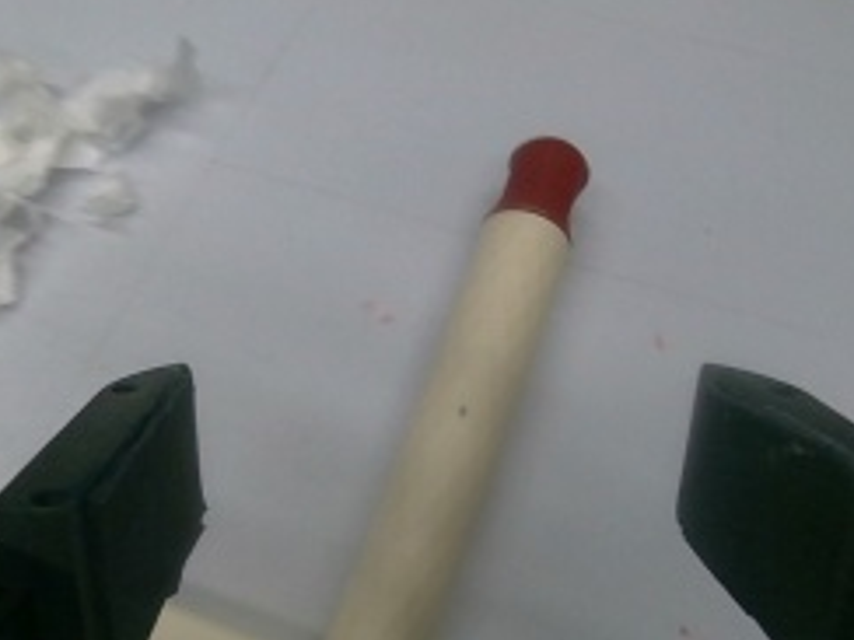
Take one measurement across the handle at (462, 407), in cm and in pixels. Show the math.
Real size ≈ 2.2 cm
Opposite edges: (422, 392), (510, 425)
Size in the image = sqrt((510 - 422)^2 + (425 - 392)^2) = 94 px
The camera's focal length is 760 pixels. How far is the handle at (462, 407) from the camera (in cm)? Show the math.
Depth = focal length * real size / size in the image = 760 * 2.2 / 94 = 17.8 cm
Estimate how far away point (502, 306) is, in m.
0.184
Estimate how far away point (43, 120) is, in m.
0.229
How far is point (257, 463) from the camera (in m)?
0.180
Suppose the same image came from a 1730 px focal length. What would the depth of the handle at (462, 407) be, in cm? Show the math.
Depth = focal length * real size / size in the image = 1730 * 2.2 / 94 = 40.5 cm
